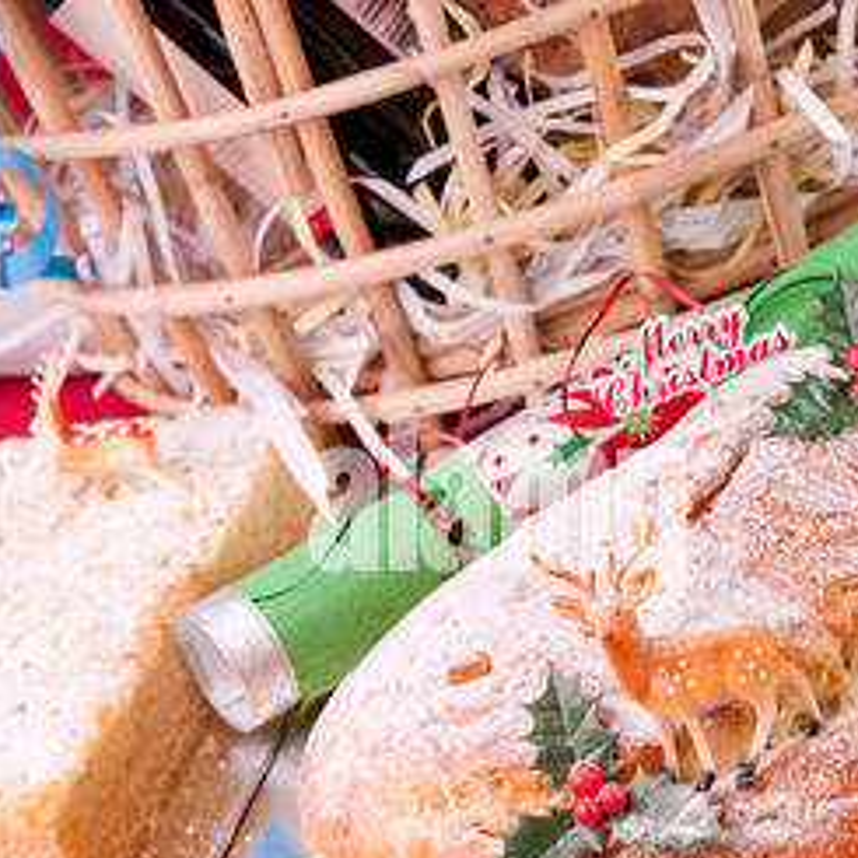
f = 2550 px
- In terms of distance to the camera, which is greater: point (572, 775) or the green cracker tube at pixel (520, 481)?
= green cracker tube at pixel (520, 481)
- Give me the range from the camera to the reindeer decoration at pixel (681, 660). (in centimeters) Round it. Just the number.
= 49
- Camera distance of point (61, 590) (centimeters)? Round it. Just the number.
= 64
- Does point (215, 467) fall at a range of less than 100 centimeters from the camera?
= Yes.
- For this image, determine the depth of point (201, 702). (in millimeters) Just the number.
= 624
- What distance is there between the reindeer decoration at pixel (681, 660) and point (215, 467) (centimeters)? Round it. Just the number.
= 22
